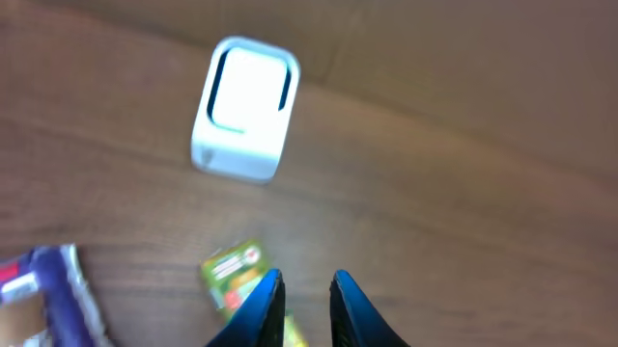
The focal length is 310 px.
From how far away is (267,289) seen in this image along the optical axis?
0.08 m

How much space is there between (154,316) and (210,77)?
0.23 meters

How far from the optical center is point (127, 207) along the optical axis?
1.041 feet

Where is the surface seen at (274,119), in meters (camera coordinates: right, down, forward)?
(-0.032, -0.053, 0.316)

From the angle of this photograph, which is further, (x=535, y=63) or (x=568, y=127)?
(x=568, y=127)

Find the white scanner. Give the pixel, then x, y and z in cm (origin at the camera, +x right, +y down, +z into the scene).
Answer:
(241, 106), at (-6.4, -6.5, 31.1)

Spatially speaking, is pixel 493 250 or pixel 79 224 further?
pixel 493 250

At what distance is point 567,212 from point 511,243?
0.407 ft

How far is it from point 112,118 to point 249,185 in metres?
0.17

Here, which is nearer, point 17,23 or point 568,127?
point 17,23

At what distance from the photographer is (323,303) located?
0.33 metres

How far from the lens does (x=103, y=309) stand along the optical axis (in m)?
0.28

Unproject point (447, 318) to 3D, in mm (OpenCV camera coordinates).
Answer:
(160, 166, 352)

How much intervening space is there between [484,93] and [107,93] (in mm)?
467

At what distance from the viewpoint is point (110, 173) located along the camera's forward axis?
326 millimetres

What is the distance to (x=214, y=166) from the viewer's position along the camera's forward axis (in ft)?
1.11

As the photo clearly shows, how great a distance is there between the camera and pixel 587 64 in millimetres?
348

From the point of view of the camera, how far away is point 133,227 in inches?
12.28
